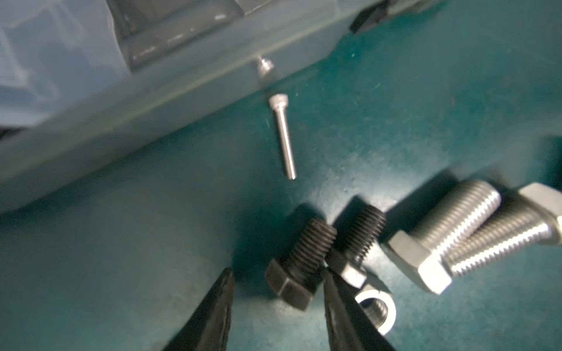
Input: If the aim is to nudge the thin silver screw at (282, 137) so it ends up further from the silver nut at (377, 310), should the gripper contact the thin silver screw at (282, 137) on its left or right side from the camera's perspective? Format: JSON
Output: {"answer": "right"}
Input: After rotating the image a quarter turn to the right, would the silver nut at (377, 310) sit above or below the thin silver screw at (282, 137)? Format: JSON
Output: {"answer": "below"}
